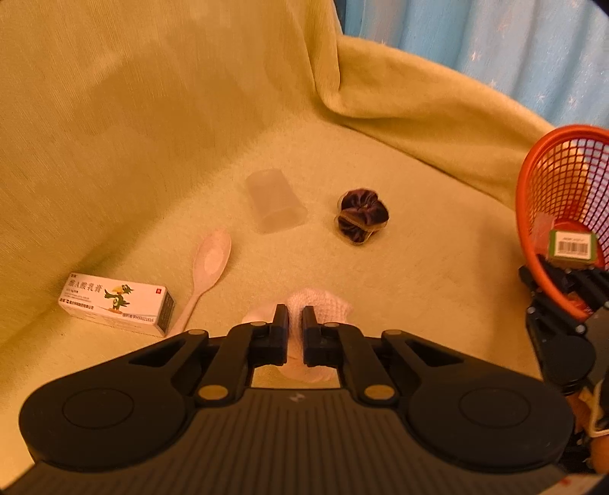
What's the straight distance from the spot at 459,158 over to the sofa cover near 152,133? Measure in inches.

17.6 in

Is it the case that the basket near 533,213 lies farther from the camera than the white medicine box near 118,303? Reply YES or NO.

YES

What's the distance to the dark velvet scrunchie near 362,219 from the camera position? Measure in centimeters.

28.8 cm

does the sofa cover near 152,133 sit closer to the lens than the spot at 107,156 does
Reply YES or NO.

NO

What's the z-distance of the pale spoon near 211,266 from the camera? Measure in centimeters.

26.2 cm

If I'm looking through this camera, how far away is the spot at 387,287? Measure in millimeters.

273 mm

